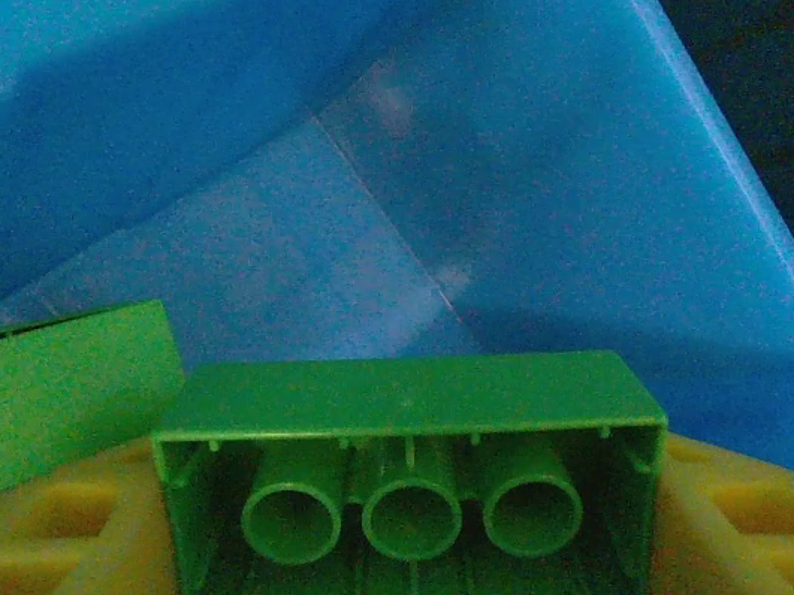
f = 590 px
Operator: To line the hand up with the bin at (355, 117), how far left or right, and how far up or down?
Robot: left: 1.8 centimeters, up: 2.5 centimeters
Operator: How far forward is the bin at (355, 117), measured from the fingertips along where the gripper points?
Robot: 11.8 centimeters
Operator: How far is the green lego at (482, 474) from my fingertips?
Robot: 1.9 centimeters
